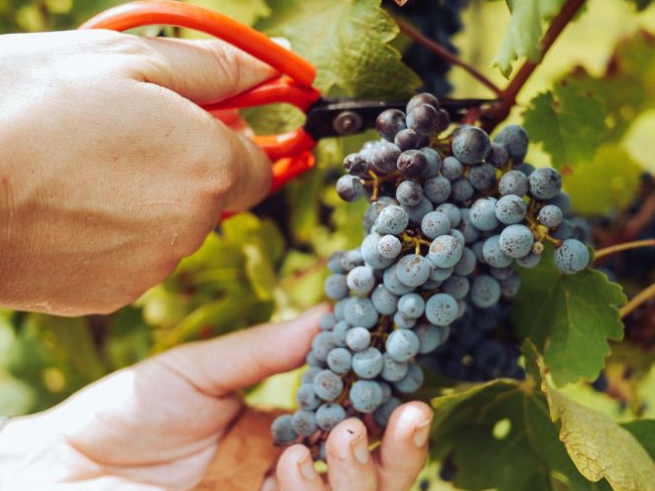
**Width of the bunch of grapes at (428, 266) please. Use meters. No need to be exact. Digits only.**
0.09

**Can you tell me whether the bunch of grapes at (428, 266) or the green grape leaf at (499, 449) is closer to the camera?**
bunch of grapes

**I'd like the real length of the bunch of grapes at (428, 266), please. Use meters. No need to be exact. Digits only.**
0.14

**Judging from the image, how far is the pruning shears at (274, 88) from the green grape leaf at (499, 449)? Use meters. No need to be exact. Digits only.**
0.19

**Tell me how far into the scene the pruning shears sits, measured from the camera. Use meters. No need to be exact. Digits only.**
0.40

